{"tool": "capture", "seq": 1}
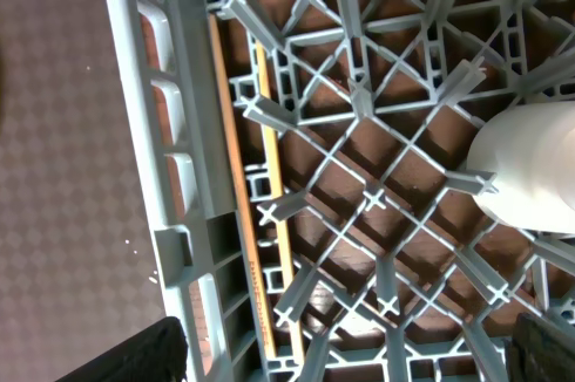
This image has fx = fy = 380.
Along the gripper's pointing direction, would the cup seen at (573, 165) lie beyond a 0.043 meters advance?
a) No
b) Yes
b) Yes

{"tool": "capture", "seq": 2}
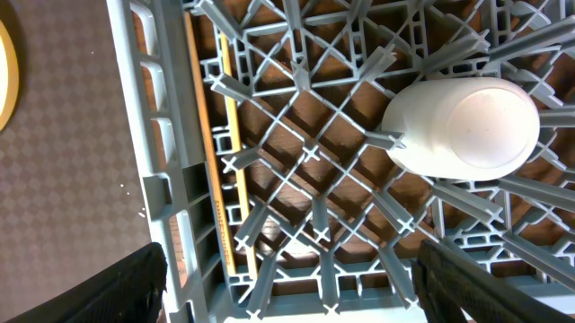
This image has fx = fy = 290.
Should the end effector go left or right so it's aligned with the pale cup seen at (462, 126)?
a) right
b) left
a) right

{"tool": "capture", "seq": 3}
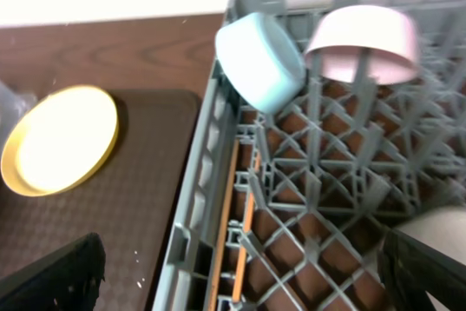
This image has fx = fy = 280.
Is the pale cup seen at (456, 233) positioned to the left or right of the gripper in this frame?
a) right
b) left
a) right

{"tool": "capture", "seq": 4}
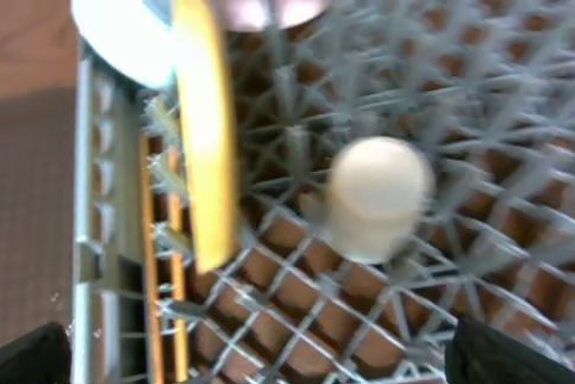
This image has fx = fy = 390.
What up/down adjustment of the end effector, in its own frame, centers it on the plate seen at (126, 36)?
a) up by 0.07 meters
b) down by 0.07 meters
a) up by 0.07 meters

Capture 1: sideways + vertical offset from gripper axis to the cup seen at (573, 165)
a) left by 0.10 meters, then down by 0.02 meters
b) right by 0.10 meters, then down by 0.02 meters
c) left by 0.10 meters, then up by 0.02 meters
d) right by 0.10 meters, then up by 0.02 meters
d) right by 0.10 meters, then up by 0.02 meters

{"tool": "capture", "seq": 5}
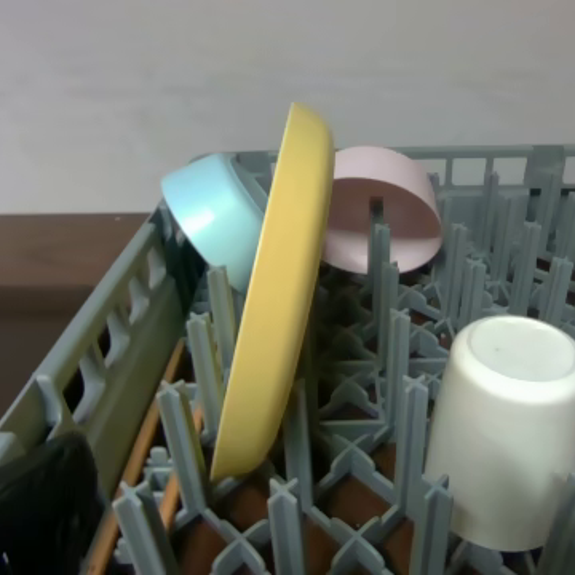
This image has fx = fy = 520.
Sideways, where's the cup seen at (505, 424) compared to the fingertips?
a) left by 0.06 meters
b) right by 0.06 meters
b) right by 0.06 meters

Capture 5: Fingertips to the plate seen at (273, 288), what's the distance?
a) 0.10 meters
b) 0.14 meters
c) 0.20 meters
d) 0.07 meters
a) 0.10 meters

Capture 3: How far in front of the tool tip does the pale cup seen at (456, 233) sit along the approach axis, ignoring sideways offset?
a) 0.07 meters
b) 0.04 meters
a) 0.07 meters

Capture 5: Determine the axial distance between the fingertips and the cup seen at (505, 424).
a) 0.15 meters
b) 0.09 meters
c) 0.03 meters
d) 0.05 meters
b) 0.09 meters

